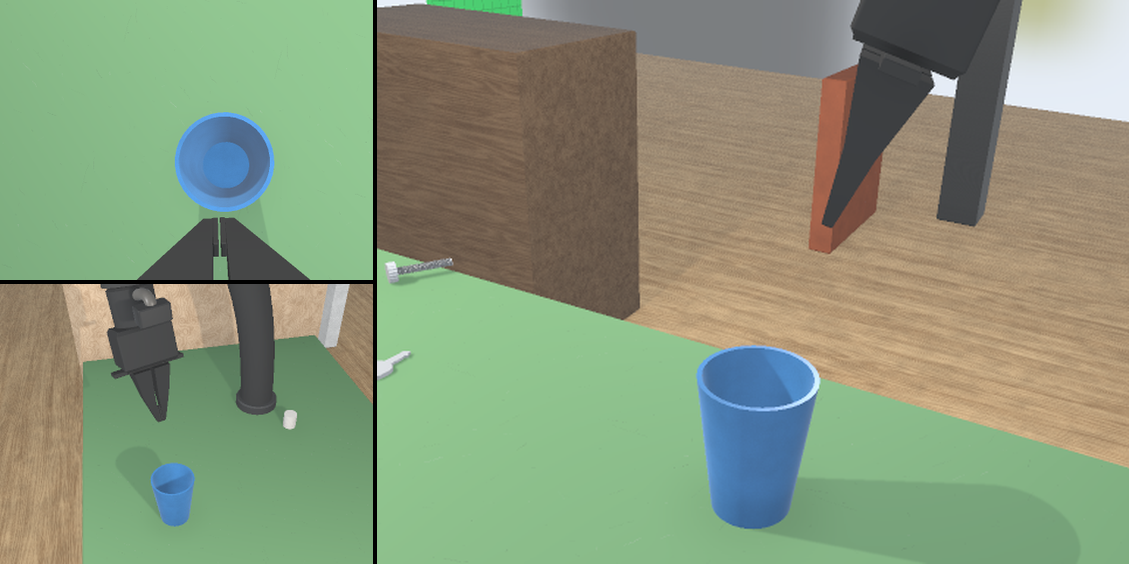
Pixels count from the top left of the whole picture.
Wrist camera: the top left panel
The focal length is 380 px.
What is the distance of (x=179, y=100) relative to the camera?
0.37 metres

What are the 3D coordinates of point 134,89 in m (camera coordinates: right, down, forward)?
(-0.050, -0.049, 0.373)

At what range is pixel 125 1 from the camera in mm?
382

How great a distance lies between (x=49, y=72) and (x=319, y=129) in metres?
0.27

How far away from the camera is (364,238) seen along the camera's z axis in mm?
334

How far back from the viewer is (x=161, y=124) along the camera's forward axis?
0.37 meters

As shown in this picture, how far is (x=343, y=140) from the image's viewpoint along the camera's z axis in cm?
34.4

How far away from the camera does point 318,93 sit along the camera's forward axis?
351 mm

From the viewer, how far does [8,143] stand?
38.3 cm

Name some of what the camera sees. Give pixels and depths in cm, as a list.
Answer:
- cup (224, 161): 35.2 cm

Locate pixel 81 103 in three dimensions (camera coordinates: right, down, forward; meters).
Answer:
(-0.102, -0.036, 0.378)

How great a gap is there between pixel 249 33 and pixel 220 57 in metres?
0.04

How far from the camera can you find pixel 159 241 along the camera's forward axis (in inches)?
14.02
